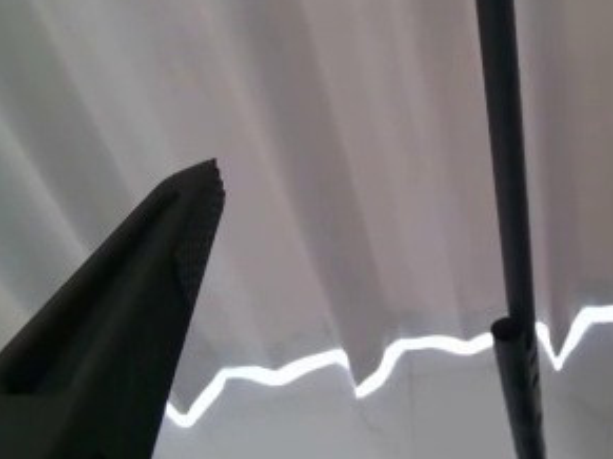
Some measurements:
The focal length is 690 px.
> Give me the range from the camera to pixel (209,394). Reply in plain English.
I'd say 140.0 centimeters.
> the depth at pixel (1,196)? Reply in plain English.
Its depth is about 115.5 centimeters.
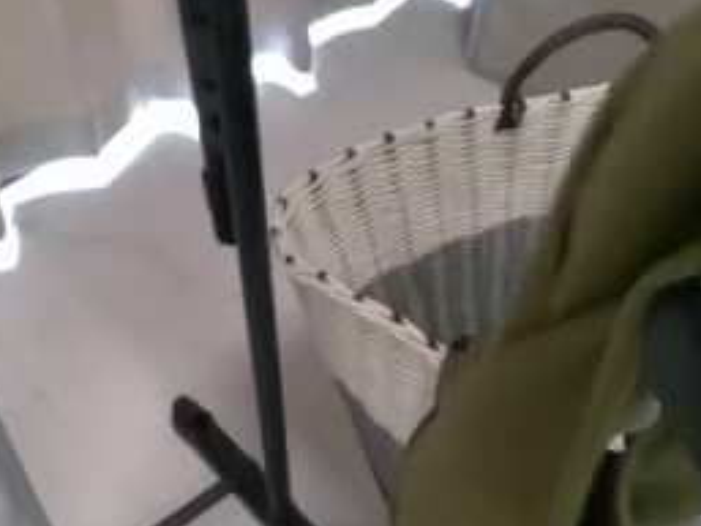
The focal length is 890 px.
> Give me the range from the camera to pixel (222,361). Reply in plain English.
I'd say 109.0 centimeters.
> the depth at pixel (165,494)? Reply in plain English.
Its depth is about 95.7 centimeters.
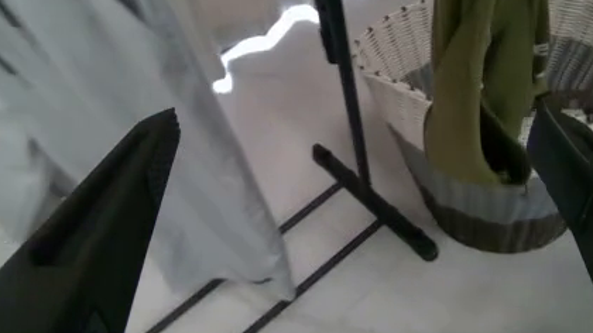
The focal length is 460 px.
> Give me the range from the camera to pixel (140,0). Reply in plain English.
I'd say 32.3 centimeters.
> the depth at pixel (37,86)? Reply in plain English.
Its depth is about 43.3 centimeters.
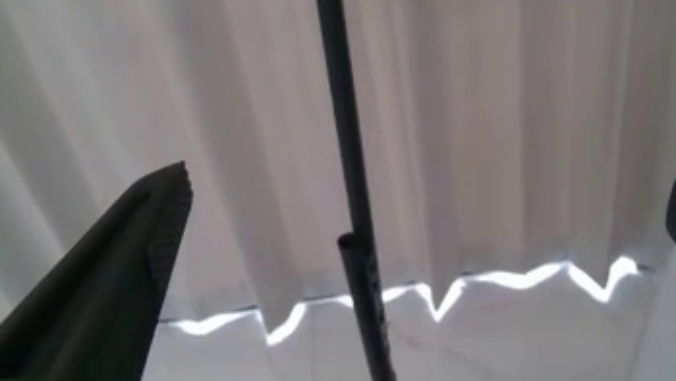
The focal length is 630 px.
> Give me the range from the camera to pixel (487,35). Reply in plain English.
I'd say 114.0 centimeters.
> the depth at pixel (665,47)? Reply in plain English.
Its depth is about 115.8 centimeters.
